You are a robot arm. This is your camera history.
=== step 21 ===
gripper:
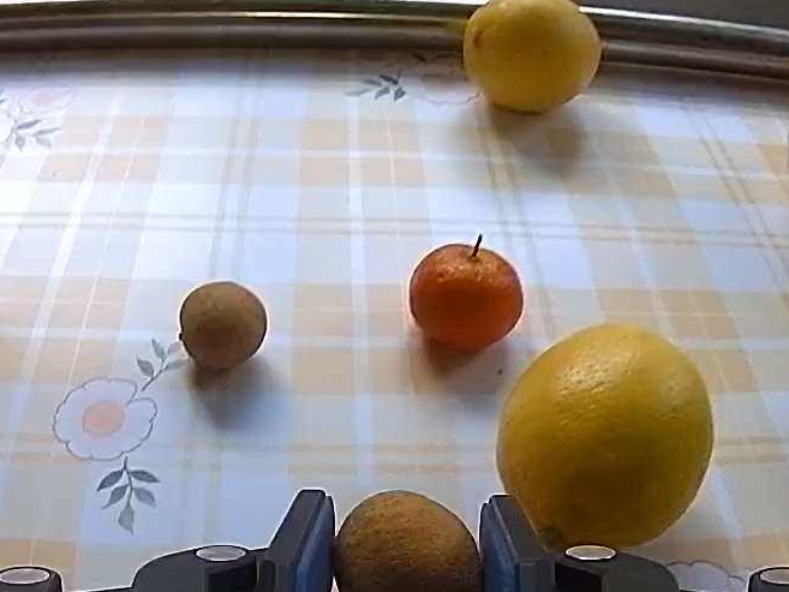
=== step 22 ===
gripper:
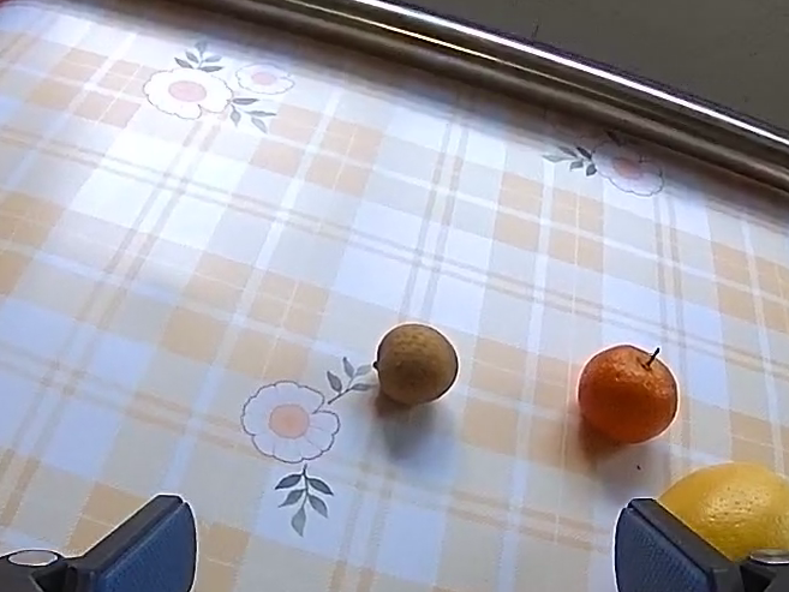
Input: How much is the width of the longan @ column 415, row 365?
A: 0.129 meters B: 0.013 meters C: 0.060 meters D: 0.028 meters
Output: D
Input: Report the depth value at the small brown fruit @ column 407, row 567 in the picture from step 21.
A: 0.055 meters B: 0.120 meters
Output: B
